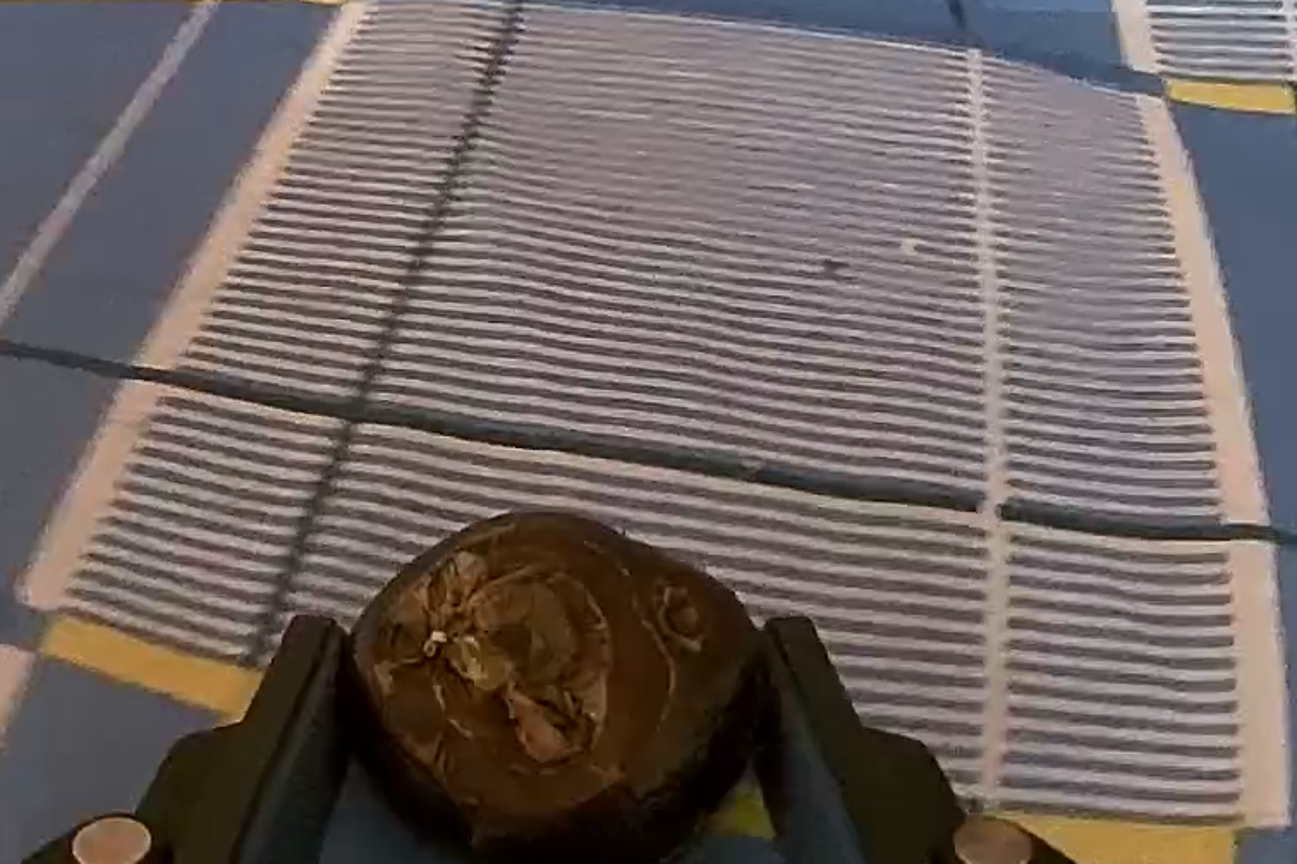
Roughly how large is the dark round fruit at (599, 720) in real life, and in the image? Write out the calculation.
Physical size ≈ 4.2 cm
Edges: (388, 582), (717, 798)
Apparent size = √((717 - 388)² + (798 - 582)²) = 394 px
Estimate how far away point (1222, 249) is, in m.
0.163
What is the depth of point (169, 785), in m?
0.084
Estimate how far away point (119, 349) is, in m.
0.170
